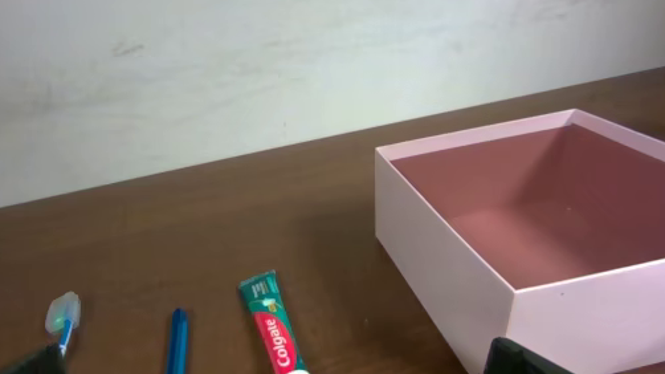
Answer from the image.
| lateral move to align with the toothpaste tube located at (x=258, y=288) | Left by 1.7 cm. |
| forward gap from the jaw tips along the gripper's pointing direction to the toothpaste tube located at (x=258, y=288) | 22.4 cm. |
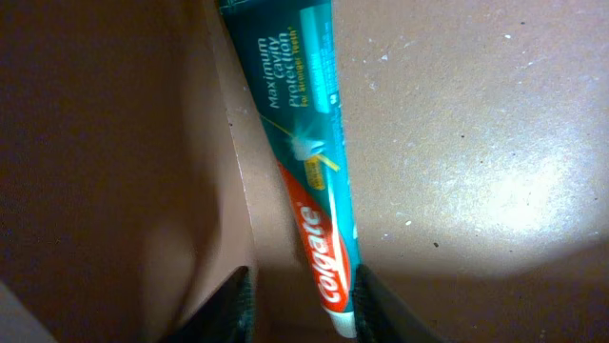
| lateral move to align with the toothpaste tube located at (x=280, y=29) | Left by 0.6 cm. |
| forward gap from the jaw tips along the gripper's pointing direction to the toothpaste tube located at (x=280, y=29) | 1.7 cm. |
